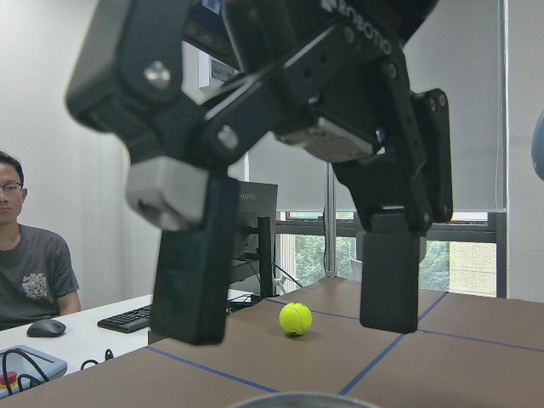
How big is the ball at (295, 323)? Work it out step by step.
Physical span ≈ 6.5 cm
Endpoints: (295, 303), (295, 335)
Span in pixels = 335 - 303 = 32 px
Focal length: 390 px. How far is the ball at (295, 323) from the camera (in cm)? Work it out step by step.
Depth = focal length · physical span / span in pixels = 390 · 6.5 / 32 = 79.2 cm
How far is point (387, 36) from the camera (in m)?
0.168
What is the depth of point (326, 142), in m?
0.166
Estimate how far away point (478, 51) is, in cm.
214.0
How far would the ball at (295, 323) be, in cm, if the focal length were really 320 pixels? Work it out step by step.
Depth = focal length · physical span / span in pixels = 320 · 6.5 / 32 = 65.0 cm
